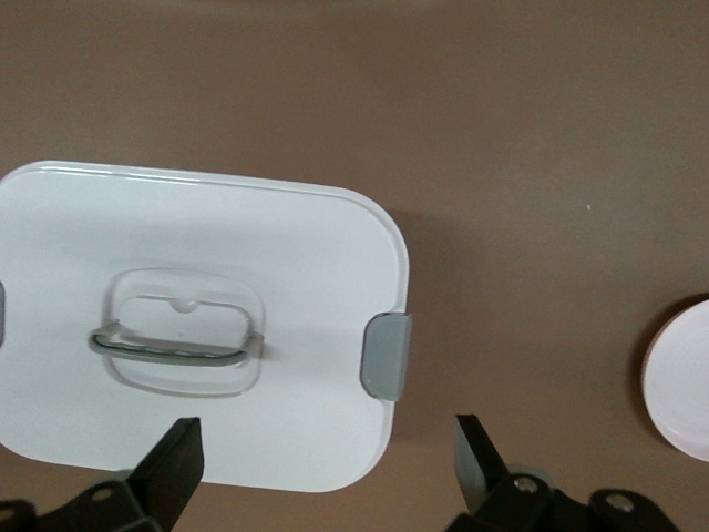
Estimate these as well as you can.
Estimate depth: point (x=343, y=417). Measure in cm. Roughly is fine. Just the number.
=> 32
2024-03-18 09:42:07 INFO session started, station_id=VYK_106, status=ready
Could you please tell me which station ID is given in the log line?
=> The station ID in the log line is VYK_106.
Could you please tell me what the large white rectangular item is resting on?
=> A brown surface
Which is closer: point (x=626, y=26), point (x=68, y=513)?
=> point (x=68, y=513)
Work out whether the recessed grey handle at pixel (x=175, y=356) or point (x=663, y=279) is the more distant one.
=> point (x=663, y=279)
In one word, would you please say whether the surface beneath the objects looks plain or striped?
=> Plain
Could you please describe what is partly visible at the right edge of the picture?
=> A round white object
Could you estimate how much farther point (x=483, y=184) is from the camera than the box at pixel (x=198, y=324) (cm)? Roughly is fine. Just the number.
=> 13
